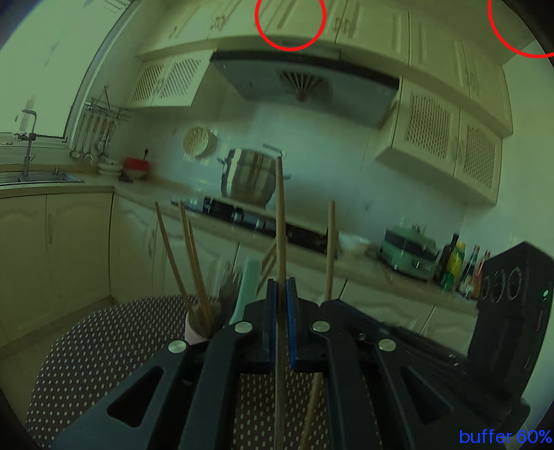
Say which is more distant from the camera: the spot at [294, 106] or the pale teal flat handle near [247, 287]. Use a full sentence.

Seen from the camera, of the spot at [294, 106] and the pale teal flat handle near [247, 287] the further one is the spot at [294, 106].

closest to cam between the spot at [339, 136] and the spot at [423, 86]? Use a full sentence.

Of the spot at [339, 136] and the spot at [423, 86], the camera is closer to the spot at [423, 86].

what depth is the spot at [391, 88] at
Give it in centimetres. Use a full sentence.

Looking through the camera, the spot at [391, 88] is about 62.6 centimetres away.

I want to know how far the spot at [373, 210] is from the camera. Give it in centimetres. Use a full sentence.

Looking through the camera, the spot at [373, 210] is about 116.5 centimetres away.

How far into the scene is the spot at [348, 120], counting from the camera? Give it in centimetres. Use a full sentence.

The spot at [348, 120] sits 112.2 centimetres from the camera.

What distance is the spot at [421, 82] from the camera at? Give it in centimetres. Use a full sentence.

The spot at [421, 82] has a depth from the camera of 69.8 centimetres.

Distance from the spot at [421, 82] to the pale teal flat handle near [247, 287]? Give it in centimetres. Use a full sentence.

From the pale teal flat handle near [247, 287] to the spot at [421, 82] it is 121.5 centimetres.

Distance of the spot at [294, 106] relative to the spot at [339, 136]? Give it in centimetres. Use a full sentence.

The vector from the spot at [339, 136] to the spot at [294, 106] has a length of 34.7 centimetres.

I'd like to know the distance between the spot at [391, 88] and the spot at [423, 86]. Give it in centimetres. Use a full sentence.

A string stretched from the spot at [391, 88] to the spot at [423, 86] would measure 35.7 centimetres.

